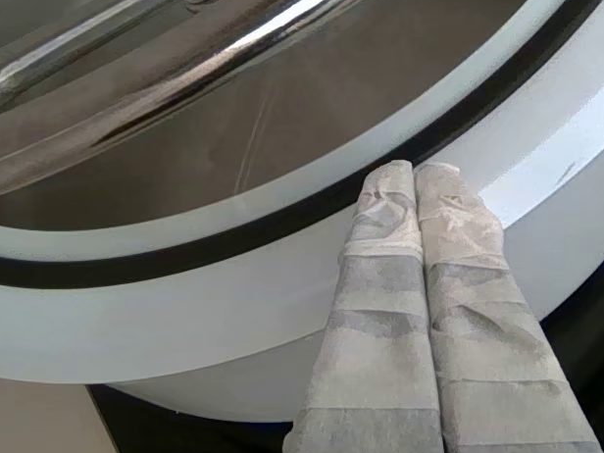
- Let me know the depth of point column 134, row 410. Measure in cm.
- Point column 134, row 410 sits about 27.7 cm away.
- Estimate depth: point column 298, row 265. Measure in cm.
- Its depth is about 13.0 cm.
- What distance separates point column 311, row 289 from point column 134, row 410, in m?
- Approximately 0.178 m.
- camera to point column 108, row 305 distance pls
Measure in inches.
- About 5.5 in from the camera.
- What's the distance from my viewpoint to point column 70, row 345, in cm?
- Estimated at 14.2 cm.
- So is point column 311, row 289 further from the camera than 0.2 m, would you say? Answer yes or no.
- No
